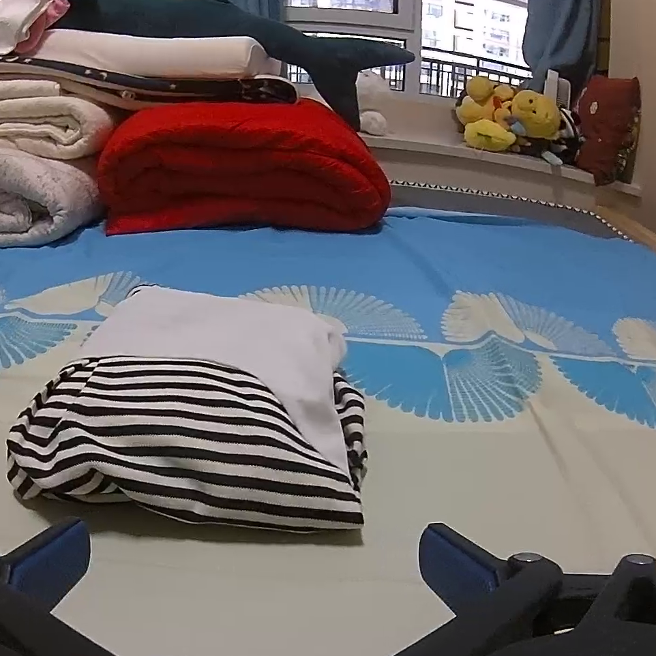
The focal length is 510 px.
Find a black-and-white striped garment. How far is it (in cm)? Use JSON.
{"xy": [193, 441], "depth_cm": 35.2}
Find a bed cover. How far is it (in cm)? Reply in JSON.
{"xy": [564, 401], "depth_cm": 49.2}
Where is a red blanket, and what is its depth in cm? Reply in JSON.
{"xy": [193, 164], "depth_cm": 87.6}
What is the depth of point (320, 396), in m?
0.396
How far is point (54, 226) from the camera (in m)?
0.913
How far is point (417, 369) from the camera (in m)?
0.548
